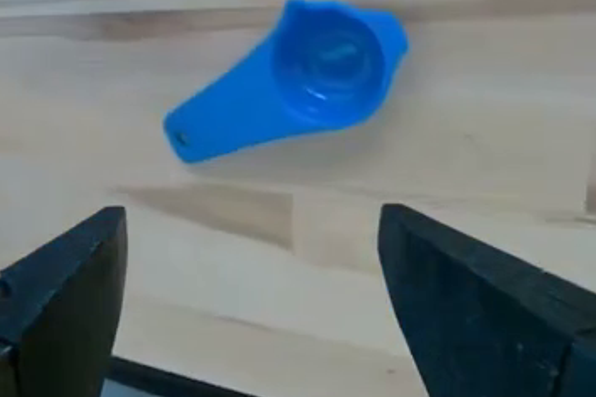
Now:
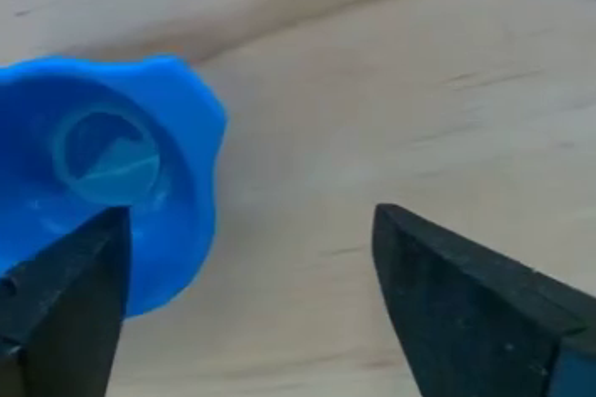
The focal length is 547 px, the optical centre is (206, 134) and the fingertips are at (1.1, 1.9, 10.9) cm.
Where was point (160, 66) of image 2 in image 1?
[387, 19]
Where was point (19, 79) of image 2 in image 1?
[322, 9]
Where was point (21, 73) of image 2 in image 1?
[324, 6]
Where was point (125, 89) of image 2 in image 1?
[370, 26]
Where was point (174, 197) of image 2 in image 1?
[370, 80]
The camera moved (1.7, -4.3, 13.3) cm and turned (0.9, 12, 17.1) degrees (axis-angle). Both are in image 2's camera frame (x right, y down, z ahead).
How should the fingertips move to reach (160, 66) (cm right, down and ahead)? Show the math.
In image 1: (387, 19)
Lens distortion: small
Corrected for the turn = (387, 19) rotated by (-0.9, -12, -17.1) degrees = (230, 3)
Disparity in x = 230 − 160 = 70 px
Pixels from centre = 230 − 206 = 24 px
Depth = (focal length × move right − pixels from centre × move ahead) ÷ disparity = (547 × 1.7 − 24 × 13.3) ÷ 70 = (929.9 − 319.2) ÷ 70 = 610.7 ÷ 70 = 8.7 cm
Right of the camera = (x − centre x) × depth ÷ focal length = (160 − 206) × 8.7 ÷ 547 = -0.7 cm
Down from the camera = (y − centre y) × depth ÷ focal length = (66 − 134) × 8.7 ÷ 547 = -1.1 cm
From the fingertips = (right, down, depth) − fingertips = (-0.7, -1.1, 8.7) − (1.1, 1.9, 10.9) = (-1.8, -3.0, -2.2) cm
Between the fingers? no
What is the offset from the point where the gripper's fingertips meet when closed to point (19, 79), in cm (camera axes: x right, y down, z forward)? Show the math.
In image 1: (322, 9)
Lens distortion: small
Corrected for the turn = (322, 9) rotated by (-0.9, -12, -17.1) degrees = (168, 8)
Disparity in x = 168 − 19 = 149 px
Pixels from centre = 168 − 206 = -38 px
Depth = (focal length × move right − pixels from centre × move ahead) ÷ disparity = (547 × 1.7 − (-38) × 13.3) ÷ 149 = (929.9 − (-505.4)) ÷ 149 = 1435.3 ÷ 149 = 9.6 cm
Right of the camera = (x − centre x) × depth ÷ focal length = (19 − 206) × 9.6 ÷ 547 = -3.3 cm
Down from the camera = (y − centre y) × depth ÷ focal length = (79 − 134) × 9.6 ÷ 547 = -1.0 cm
From the fingertips = (right, down, depth) − fingertips = (-3.3, -1.0, 9.6) − (1.1, 1.9, 10.9) = (-4.4, -2.9, -1.3) cm
Between the fingers? no
